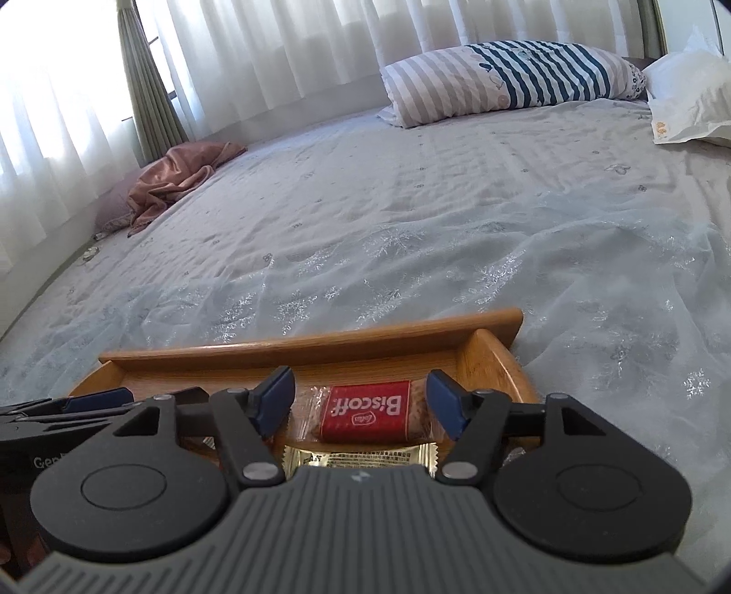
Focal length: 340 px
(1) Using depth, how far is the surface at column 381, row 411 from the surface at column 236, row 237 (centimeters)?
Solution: 39.7cm
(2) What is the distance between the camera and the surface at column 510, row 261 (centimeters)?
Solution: 24.5cm
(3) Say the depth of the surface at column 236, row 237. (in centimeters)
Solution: 48.2cm
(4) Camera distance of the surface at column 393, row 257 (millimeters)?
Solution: 298mm
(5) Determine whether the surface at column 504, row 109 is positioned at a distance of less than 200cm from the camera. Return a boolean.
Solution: true
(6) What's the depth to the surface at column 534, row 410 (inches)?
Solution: 3.2in
